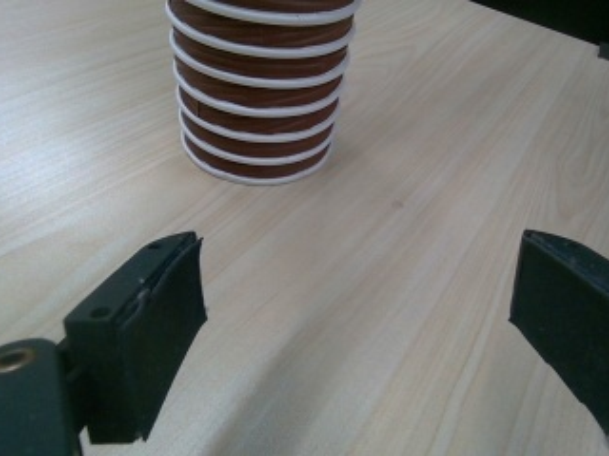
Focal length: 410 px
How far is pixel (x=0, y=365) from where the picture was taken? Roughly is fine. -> Depth: 6 centimeters.
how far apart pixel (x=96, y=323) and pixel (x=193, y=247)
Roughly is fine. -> Around 3 centimeters, point to point.
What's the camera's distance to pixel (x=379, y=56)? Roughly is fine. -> I'd say 35 centimeters.
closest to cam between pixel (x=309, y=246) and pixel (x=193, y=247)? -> That's pixel (x=193, y=247).
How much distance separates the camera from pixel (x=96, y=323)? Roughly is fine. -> The depth is 7 centimeters.
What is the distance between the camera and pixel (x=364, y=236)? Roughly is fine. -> Looks like 20 centimeters.
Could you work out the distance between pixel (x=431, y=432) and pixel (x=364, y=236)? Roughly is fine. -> roughly 9 centimeters
